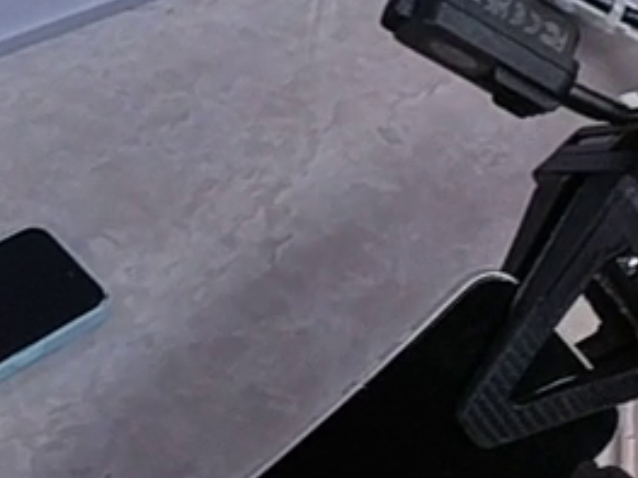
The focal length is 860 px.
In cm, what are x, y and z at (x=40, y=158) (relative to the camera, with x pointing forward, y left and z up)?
(51.9, 17.5, 4.9)

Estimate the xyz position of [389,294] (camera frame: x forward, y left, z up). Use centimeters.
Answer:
(48.5, -4.0, -3.2)

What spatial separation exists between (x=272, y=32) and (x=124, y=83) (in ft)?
0.454

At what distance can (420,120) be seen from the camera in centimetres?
61.1

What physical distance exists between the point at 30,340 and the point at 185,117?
0.723ft

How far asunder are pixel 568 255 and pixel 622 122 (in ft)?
0.156

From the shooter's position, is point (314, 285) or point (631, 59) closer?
point (631, 59)

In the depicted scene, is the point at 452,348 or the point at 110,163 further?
the point at 110,163

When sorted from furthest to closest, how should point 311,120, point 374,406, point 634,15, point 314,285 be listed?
point 311,120 > point 314,285 > point 374,406 > point 634,15

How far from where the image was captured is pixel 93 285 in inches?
17.33

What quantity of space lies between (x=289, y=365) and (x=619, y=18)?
274 mm

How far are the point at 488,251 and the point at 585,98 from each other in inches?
11.52

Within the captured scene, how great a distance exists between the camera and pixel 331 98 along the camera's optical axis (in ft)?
2.013

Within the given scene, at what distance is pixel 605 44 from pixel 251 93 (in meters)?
0.400

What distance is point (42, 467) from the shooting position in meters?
0.374

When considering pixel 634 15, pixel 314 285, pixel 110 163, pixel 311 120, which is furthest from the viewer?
pixel 311 120

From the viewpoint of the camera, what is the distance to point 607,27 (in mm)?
221

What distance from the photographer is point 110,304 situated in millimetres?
448

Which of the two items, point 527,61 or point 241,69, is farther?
point 241,69

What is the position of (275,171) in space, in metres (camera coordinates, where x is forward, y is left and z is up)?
(0.547, 0.028, 0.043)

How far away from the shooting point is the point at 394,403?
0.777ft

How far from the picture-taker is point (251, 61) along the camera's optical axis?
63.2cm

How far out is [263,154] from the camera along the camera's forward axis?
558mm
